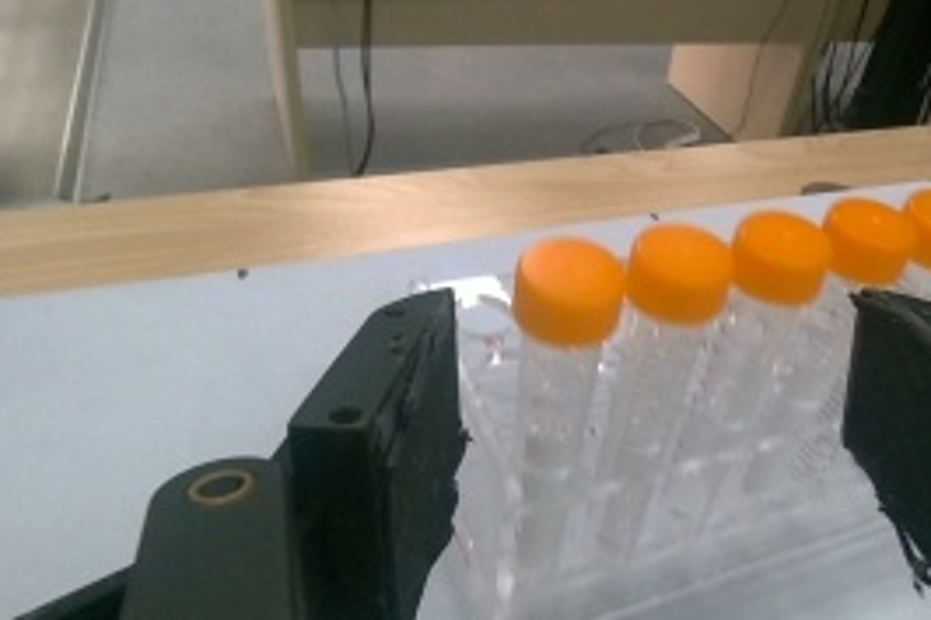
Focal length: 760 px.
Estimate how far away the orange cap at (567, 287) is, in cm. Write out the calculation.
True size ≈ 2.3 cm
Edge pixels: (567, 239), (567, 345)
Size in the image = 345 − 239 = 106 px
Depth = focal length × true size / size in the image = 760 × 2.3 / 106 = 16.5 cm
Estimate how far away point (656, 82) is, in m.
2.328
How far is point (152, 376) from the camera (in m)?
0.270
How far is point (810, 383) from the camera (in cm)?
19.6
